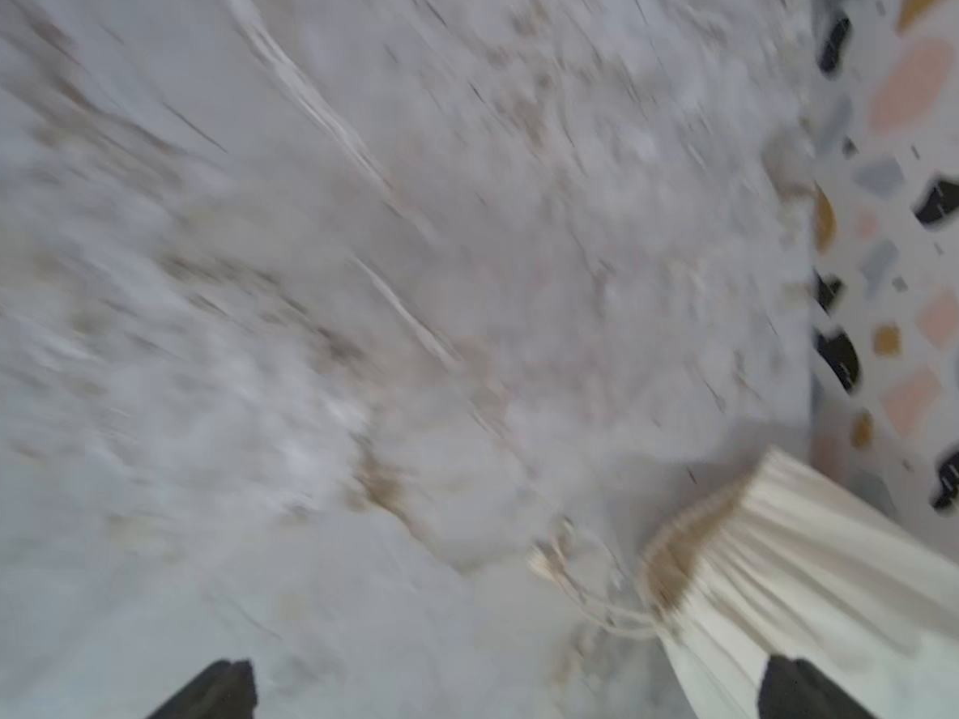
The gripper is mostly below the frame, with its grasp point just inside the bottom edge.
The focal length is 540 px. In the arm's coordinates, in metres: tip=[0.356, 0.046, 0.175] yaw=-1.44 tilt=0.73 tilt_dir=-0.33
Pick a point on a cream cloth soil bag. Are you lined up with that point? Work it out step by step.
Cream cloth soil bag: at (782, 567)
Spot straight below the gripper: (385, 563)
Offset right in the picture ≈ 0.181 m
Offset up in the picture ≈ -0.005 m
Picture right, in the arm's axes = (cos(yaw), sin(yaw)) = (cos(-1.44), sin(-1.44)) = (0.130, -0.991)
Picture up, in the arm's axes = (-sin(yaw), cos(yaw)) = (0.991, 0.130)
Move = offset right × picture right + offset up × picture up = 0.181 × (0.130, -0.991) + (-0.005) × (0.991, 0.130) = (0.019, -0.180) m
Goal = tip + move = (0.356, 0.046) + (0.019, -0.180) = (0.375, -0.134) m
Distance to move = √(0.019² + (-0.180)²) = 0.181 m
Lined up (within 0.02 m)? 0.181 ≥ 0.02, so no
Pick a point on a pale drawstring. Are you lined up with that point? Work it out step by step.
Pale drawstring: at (625, 621)
Spot straight below the gripper: (385, 563)
Offset right in the picture ≈ 0.127 m
Offset up in the picture ≈ -0.034 m
Picture right, in the arm's axes = (cos(yaw), sin(yaw)) = (cos(-1.44), sin(-1.44)) = (0.130, -0.991)
Picture up, in the arm's axes = (-sin(yaw), cos(yaw)) = (0.991, 0.130)
Move = offset right × picture right + offset up × picture up = 0.127 × (0.130, -0.991) + (-0.034) × (0.991, 0.130) = (-0.017, -0.130) m
Goal = tip + move = (0.356, 0.046) + (-0.017, -0.130) = (0.339, -0.084) m
Distance to move = √((-0.017)² + (-0.130)²) = 0.131 m
Lined up (within 0.02 m)? 0.131 ≥ 0.02, so no
